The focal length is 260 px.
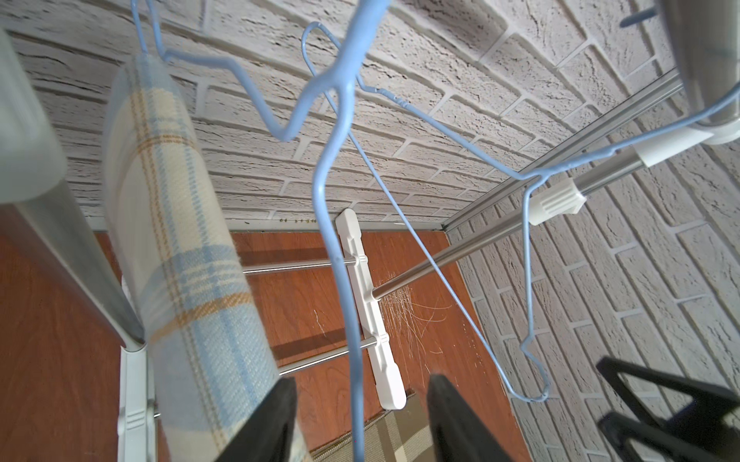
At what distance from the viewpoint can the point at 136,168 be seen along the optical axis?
0.137 meters

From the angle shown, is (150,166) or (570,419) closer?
(150,166)

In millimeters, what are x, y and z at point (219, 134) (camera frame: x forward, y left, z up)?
(337, 188, 126)

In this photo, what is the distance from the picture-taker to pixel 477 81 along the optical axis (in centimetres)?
36.9

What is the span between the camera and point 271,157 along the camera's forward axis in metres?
0.396

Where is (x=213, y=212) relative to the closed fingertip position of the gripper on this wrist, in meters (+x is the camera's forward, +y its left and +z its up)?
(0.061, 0.091, 0.065)

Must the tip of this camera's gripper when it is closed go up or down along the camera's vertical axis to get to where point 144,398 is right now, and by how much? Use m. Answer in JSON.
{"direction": "down", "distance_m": 0.123}

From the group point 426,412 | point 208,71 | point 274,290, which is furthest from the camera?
point 426,412

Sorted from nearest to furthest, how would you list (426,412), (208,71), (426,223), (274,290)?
(208,71), (274,290), (426,412), (426,223)

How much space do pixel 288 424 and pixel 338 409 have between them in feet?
1.405

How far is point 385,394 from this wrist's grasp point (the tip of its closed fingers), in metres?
0.450

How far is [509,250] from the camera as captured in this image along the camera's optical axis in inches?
28.53

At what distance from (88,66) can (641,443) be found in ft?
1.705

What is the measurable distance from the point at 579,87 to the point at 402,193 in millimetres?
354

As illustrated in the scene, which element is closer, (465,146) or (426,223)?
(465,146)

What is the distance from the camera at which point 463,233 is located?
2.742ft

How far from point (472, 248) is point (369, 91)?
234 mm

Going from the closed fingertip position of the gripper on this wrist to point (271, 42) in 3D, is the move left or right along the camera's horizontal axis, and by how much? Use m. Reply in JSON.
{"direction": "left", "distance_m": 0.092}

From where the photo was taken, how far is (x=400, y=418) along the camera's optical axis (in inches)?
19.73

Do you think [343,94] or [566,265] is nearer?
[343,94]

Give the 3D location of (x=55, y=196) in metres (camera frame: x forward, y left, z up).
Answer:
(0.090, 0.107, 0.014)

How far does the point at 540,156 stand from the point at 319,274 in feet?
1.940

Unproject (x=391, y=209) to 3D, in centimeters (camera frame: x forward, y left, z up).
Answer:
(67.7, -7.1, 6.9)

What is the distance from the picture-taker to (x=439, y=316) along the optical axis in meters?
0.663

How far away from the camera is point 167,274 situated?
0.449 feet

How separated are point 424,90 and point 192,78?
27.8 centimetres

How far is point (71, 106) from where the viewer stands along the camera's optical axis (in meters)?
0.259
